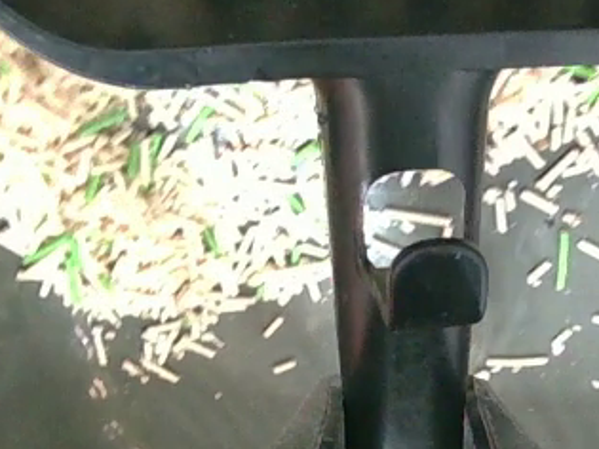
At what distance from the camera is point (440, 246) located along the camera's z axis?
0.095m

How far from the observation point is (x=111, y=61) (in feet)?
0.283

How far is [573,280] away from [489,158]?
42mm

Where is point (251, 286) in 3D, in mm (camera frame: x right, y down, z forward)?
(-12, 16, 190)

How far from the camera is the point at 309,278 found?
0.186m

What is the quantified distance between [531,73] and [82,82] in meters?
0.088

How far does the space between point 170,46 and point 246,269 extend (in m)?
0.105

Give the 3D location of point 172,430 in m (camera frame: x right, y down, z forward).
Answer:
(-0.038, 0.063, 0.228)

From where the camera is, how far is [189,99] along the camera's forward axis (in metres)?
0.161

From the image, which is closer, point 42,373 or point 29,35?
point 29,35

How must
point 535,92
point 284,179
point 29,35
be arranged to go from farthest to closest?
1. point 284,179
2. point 535,92
3. point 29,35

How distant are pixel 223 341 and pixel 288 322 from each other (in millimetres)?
20

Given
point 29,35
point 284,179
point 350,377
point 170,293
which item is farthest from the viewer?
point 170,293

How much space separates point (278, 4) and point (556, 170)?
3.55 inches

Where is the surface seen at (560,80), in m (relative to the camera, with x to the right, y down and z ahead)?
(0.051, -0.029, 0.145)

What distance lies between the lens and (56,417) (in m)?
0.205

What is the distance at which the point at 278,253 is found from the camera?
0.182 meters

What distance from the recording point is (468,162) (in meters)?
0.092

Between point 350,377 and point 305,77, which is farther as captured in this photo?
point 350,377

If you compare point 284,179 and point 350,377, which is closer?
point 350,377

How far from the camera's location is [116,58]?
0.086 meters

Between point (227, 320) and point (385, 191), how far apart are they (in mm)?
112

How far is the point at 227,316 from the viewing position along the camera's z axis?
0.649 ft
